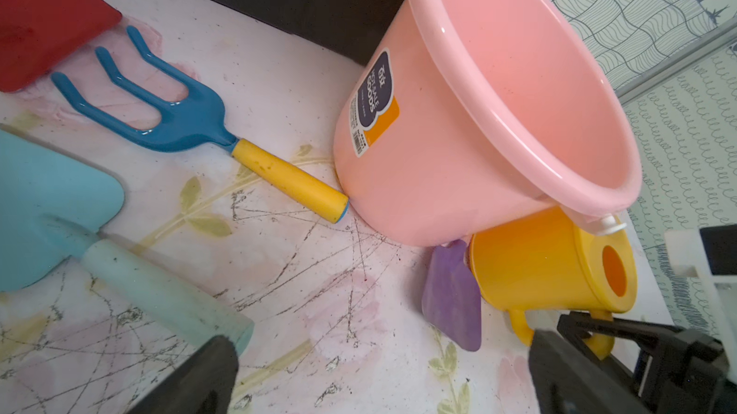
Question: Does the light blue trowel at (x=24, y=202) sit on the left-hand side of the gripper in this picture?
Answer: Yes.

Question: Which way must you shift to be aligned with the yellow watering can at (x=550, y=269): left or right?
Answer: The yellow watering can at (x=550, y=269)? right.

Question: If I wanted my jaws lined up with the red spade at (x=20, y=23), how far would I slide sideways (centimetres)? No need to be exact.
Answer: About 25 cm left.

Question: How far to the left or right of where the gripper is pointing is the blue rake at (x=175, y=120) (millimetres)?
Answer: Roughly 160 mm left.

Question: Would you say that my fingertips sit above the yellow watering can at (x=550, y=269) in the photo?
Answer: No.

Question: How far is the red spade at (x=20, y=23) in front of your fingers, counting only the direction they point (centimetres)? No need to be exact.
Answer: About 17 cm.

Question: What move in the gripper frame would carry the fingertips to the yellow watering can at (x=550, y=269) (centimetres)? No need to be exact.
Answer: You'd move 15 cm right, 10 cm down and 14 cm forward.

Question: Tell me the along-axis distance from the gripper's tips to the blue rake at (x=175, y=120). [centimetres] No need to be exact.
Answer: That'd be 17 cm.

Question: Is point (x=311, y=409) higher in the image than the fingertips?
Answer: No.

